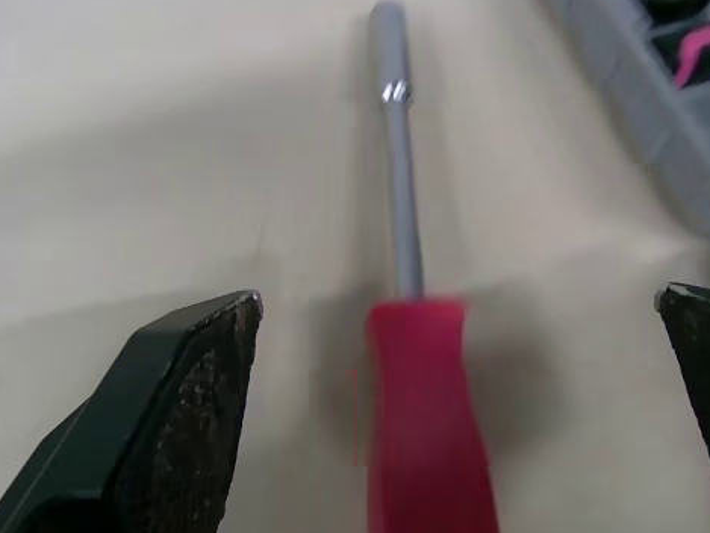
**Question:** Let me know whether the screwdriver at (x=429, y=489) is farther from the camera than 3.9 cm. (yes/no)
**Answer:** Yes

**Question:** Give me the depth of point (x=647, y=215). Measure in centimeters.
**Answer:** About 12.8 cm

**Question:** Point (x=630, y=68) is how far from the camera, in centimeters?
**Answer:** About 13.4 cm

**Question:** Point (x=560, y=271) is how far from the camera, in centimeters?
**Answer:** About 12.2 cm

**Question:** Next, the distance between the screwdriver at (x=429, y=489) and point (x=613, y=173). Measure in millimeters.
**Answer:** About 85 mm

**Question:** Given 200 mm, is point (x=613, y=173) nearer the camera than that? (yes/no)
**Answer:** Yes

